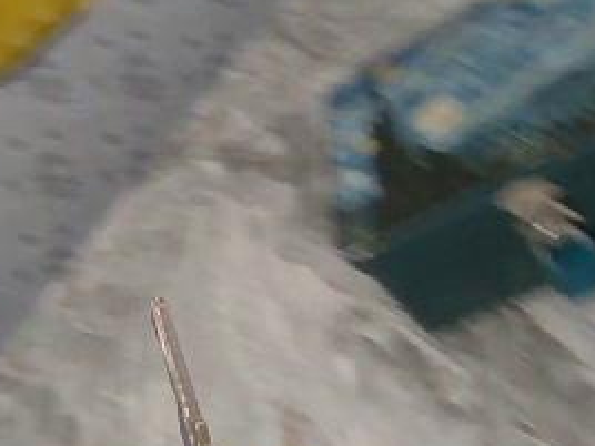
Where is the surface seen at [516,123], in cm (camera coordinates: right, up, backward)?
(9.2, 4.2, -37.5)

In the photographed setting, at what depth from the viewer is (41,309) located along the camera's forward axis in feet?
2.261

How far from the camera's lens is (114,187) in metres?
0.785

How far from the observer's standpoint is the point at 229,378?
1.655 feet

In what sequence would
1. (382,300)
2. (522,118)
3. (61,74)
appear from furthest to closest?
1. (61,74)
2. (382,300)
3. (522,118)

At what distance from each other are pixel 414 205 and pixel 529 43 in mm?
93

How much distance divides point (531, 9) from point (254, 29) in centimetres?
44.7

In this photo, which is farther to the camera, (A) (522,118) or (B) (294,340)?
(B) (294,340)

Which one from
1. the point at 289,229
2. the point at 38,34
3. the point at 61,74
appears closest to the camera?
the point at 38,34

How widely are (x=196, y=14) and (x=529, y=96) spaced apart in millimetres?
471

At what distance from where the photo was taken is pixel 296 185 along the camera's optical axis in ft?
1.897

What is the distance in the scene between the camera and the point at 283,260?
541 millimetres

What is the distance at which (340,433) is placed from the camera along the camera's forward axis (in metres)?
0.432

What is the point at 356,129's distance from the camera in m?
0.443

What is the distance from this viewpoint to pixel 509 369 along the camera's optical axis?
1.303ft

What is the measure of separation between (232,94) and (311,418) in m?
0.337

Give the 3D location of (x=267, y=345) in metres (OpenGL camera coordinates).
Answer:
(-0.018, -0.070, -0.503)

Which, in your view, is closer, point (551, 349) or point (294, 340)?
point (551, 349)

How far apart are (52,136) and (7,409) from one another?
9.45 inches

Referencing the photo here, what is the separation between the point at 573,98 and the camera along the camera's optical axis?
14.31 inches

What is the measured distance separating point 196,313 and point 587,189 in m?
0.279

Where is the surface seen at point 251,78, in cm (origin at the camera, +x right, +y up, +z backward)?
(-3.8, 11.8, -70.6)

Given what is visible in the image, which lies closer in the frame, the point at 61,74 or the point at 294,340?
the point at 294,340
